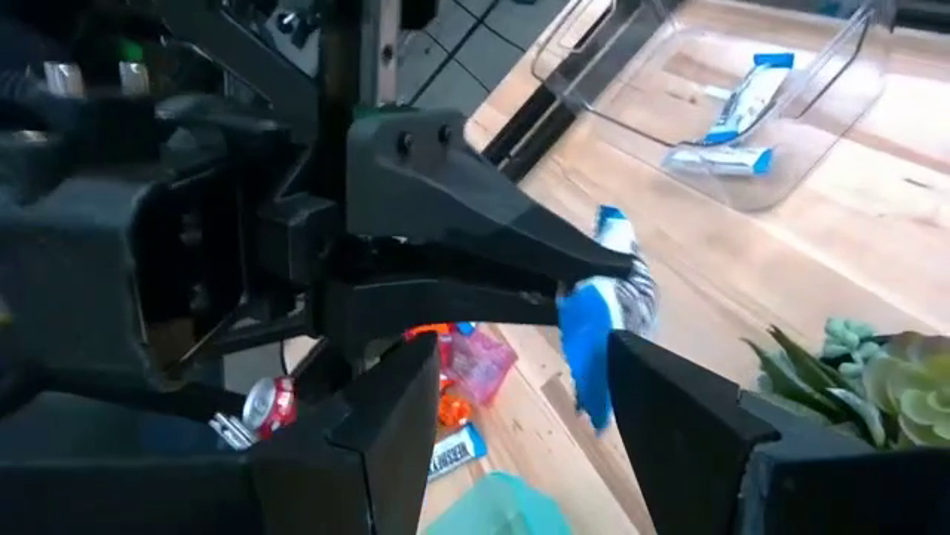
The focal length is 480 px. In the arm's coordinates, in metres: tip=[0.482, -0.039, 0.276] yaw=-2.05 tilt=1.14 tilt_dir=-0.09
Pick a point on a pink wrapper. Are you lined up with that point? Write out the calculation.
Pink wrapper: at (483, 355)
Going straight down, the gripper lands at: (573, 375)
Error right in the picture ~ -0.235 m
Error up in the picture ~ 0.170 m
Picture right, in the arm's axes = (cos(yaw), sin(yaw)) = (cos(-2.05), sin(-2.05)) = (-0.461, -0.887)
Picture up, in the arm's axes = (-sin(yaw), cos(yaw)) = (0.887, -0.461)
Move = error right * picture right + error up * picture up = -0.235 * (-0.461, -0.887) + 0.170 * (0.887, -0.461) = (0.259, 0.130) m
Goal = tip + move = (0.482, -0.039) + (0.259, 0.130) = (0.741, 0.091) m
Distance to move = sqrt(0.259**2 + 0.130**2) = 0.290 m
Lined up (within 0.02 m)? 0.290 >= 0.02, so no
